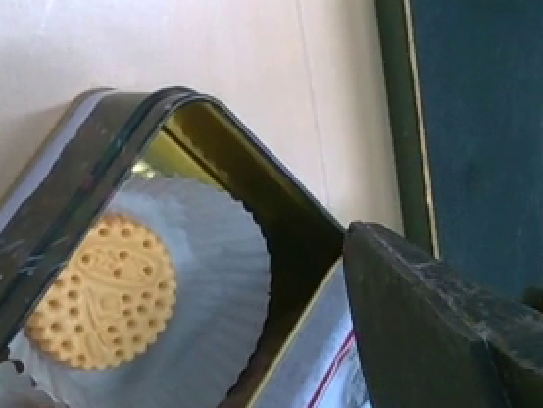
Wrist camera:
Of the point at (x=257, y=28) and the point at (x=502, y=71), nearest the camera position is the point at (x=257, y=28).
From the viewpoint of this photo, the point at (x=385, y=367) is twelve centimetres away.
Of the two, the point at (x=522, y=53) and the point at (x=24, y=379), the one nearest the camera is the point at (x=24, y=379).
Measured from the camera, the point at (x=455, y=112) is thirty-four centimetres away.
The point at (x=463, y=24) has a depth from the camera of thirty-three centimetres.
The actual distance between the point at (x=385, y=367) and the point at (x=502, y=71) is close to twenty-six centimetres.
